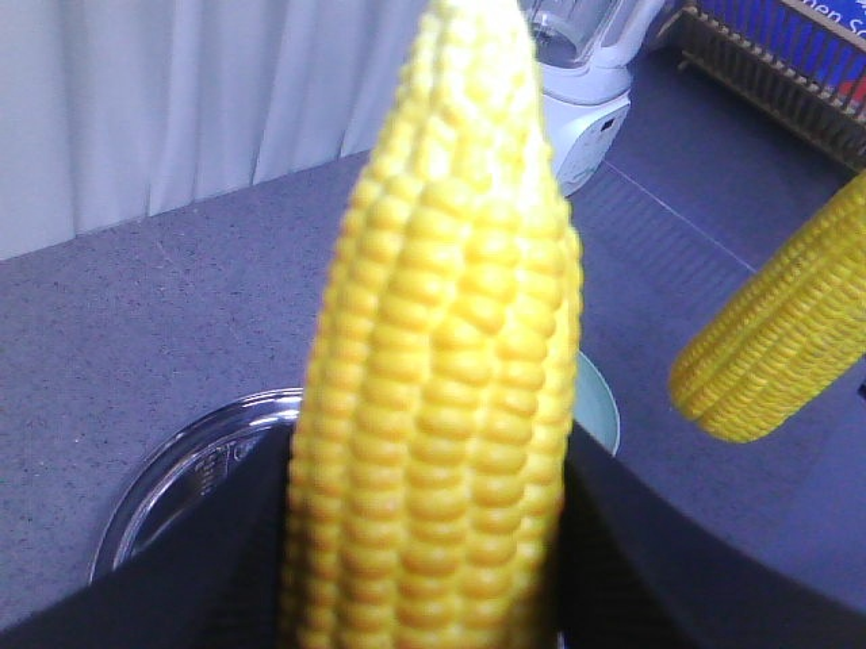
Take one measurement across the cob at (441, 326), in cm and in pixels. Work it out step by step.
Real size ≈ 3.8 cm
Opposite edges: (319, 317), (577, 337)
Size in the image = √((577 − 319)² + (337 − 317)²) = 259 px
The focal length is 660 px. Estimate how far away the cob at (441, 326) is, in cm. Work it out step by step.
Distance from the camera = focal length × real size / size in the image = 660 × 3.8 / 259 = 9.7 cm
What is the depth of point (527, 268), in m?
0.091
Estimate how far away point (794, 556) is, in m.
0.665
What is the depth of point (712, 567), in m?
0.072
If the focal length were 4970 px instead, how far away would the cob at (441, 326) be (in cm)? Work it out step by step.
Distance from the camera = focal length × real size / size in the image = 4970 × 3.8 / 259 = 72.9 cm
